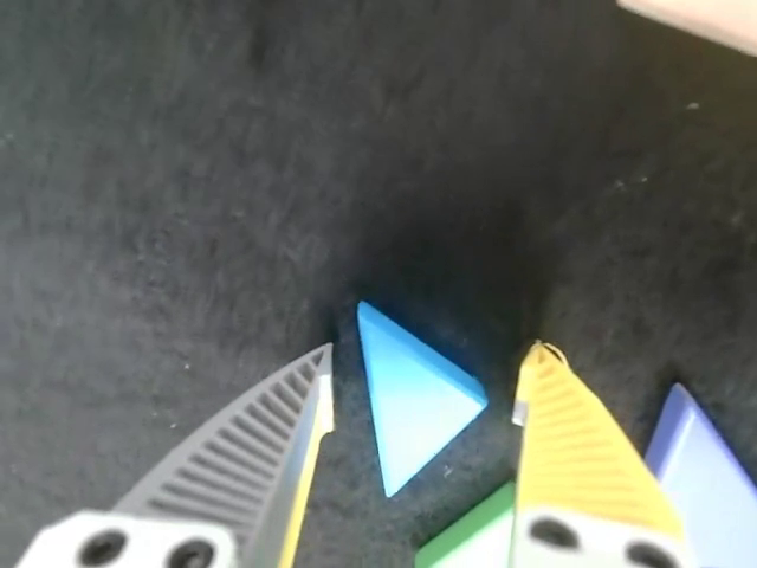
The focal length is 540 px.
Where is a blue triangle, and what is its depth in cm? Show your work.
Position in the image: (427, 399)
Edges: (371, 400), (478, 383)
Size in the image = √((478 - 371)² + (400 - 383)²) = 108 px
True size ≈ 2.2 cm
Distance = focal length × true size / size in the image = 540 × 2.2 / 108 = 11.0 cm
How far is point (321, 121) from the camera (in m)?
0.090
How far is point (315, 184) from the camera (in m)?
0.095
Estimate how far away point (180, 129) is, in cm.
9.1
